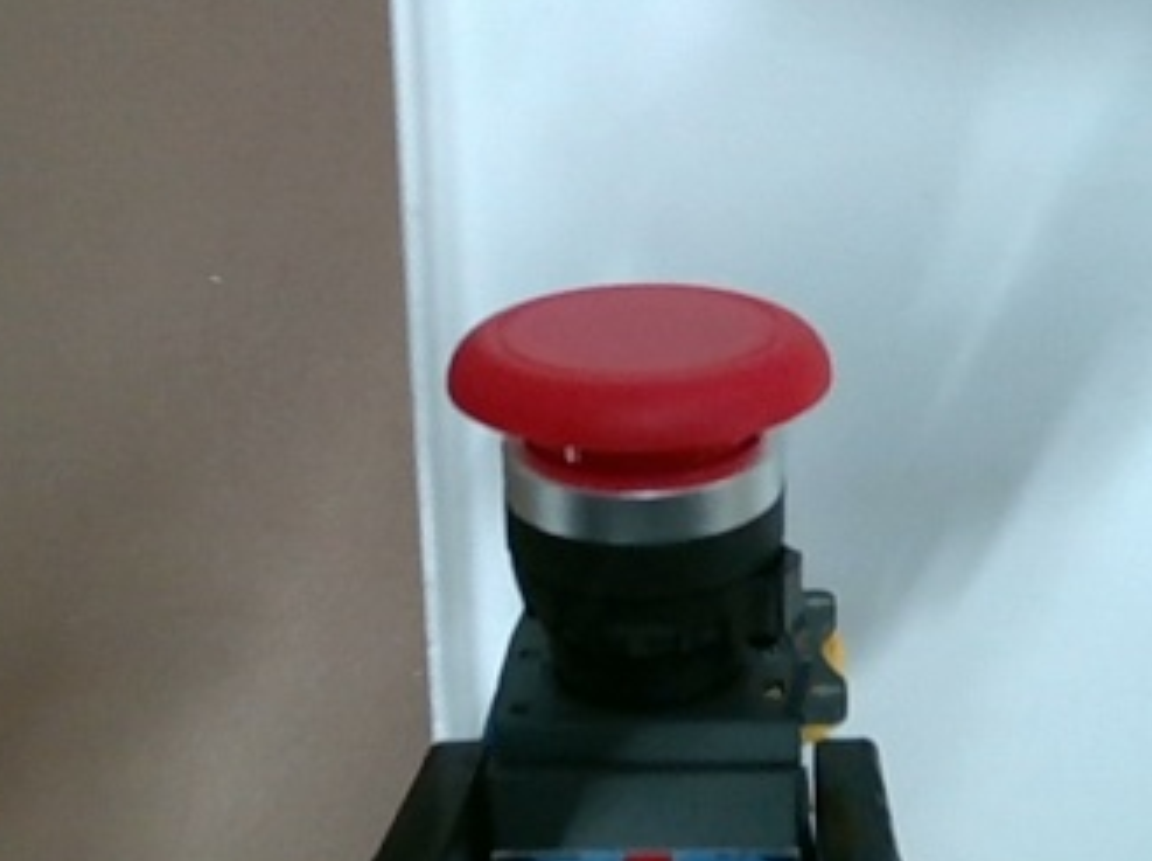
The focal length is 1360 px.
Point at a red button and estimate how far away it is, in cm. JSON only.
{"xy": [642, 379], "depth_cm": 13.7}
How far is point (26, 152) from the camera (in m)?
0.316
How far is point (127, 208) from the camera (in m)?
0.321
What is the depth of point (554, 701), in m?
0.147
